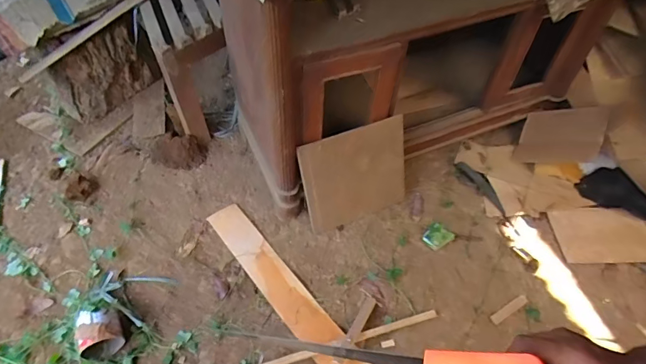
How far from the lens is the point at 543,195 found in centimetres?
143.3

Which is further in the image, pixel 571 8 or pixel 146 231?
pixel 146 231

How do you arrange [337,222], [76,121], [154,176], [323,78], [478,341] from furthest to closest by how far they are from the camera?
[76,121]
[154,176]
[337,222]
[478,341]
[323,78]

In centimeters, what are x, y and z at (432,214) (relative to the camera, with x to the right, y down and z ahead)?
(36.8, 11.0, 137.8)

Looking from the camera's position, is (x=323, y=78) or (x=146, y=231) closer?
(x=323, y=78)

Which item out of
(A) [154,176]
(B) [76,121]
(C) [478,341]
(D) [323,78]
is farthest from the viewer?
(B) [76,121]

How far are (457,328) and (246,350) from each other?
1.965 ft

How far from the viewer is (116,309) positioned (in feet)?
3.717

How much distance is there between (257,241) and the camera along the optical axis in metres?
1.336

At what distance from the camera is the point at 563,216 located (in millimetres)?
1380

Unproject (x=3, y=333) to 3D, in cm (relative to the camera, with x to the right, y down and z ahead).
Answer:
(-90.7, 42.9, 115.8)

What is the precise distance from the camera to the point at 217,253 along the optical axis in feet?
4.326

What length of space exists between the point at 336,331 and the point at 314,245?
288 millimetres

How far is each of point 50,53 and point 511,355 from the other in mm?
1680

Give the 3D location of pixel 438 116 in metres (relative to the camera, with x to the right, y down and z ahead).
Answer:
(0.409, -0.233, 1.447)

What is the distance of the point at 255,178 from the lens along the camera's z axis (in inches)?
58.14

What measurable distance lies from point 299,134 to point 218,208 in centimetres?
45.2

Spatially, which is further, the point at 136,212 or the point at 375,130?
the point at 136,212

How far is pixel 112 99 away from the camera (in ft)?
5.489

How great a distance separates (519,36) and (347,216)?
2.525 ft

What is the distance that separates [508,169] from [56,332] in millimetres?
1550

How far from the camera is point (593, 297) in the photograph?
1194 mm

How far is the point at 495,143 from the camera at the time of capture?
5.364ft
